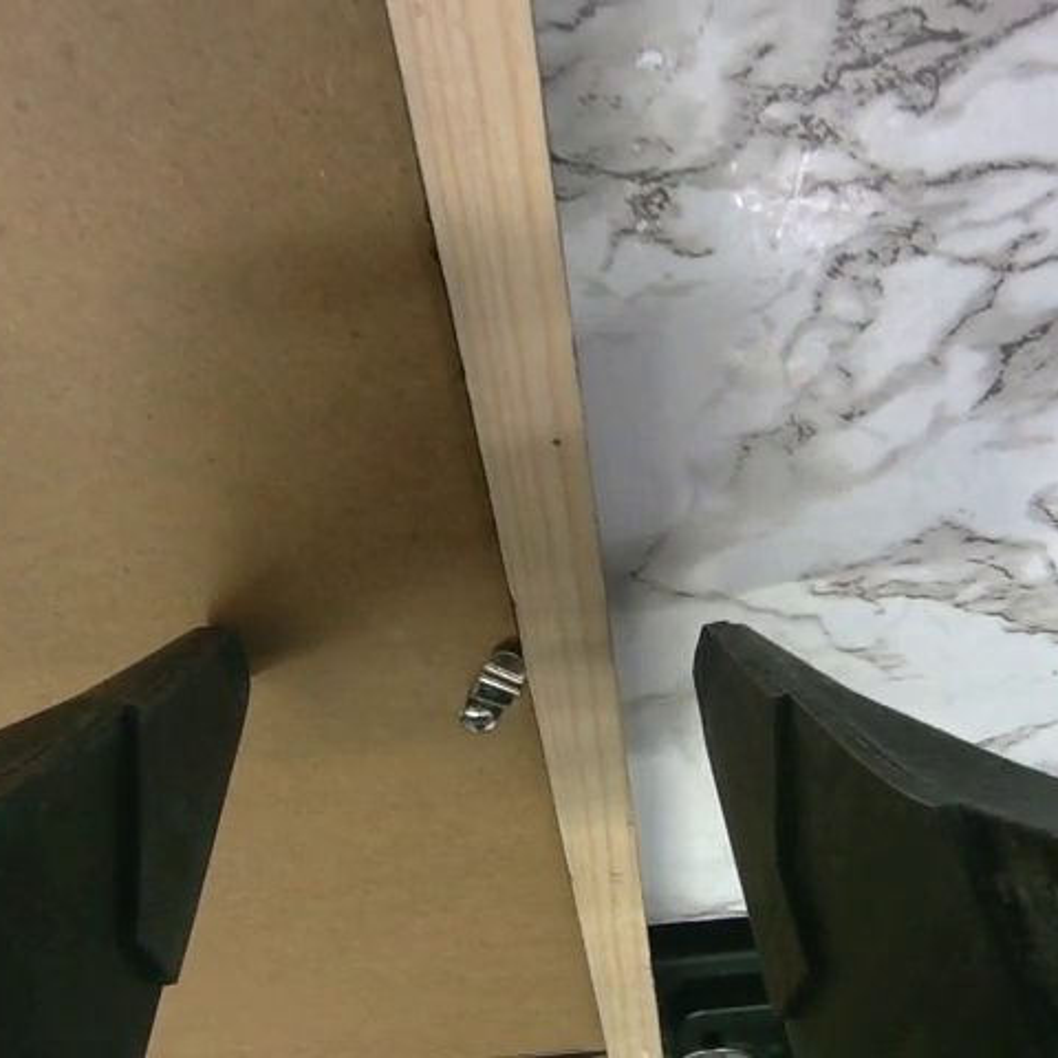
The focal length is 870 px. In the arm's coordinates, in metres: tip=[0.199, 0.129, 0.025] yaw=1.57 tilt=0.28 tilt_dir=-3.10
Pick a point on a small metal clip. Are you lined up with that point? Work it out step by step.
Small metal clip: pixel (497, 684)
Going straight down, the gripper lands at: (471, 634)
Offset right in the picture ~ 0.004 m
Offset up in the picture ~ -0.012 m
Picture right, in the arm's axes = (cos(yaw), sin(yaw)) = (cos(1.57), sin(1.57)) = (0.001, 1.000)
Picture up, in the arm's axes = (-sin(yaw), cos(yaw)) = (-1.000, 0.001)
Move = offset right * picture right + offset up * picture up = 0.004 * (0.001, 1.000) + (-0.012) * (-1.000, 0.001) = (0.012, 0.004) m
Goal = tip + move = (0.199, 0.129) + (0.012, 0.004) = (0.211, 0.133) m
Length of the move = sqrt(0.012**2 + 0.004**2) = 0.013 m
Lined up (within 0.02 m)? 0.013 < 0.02, so yes
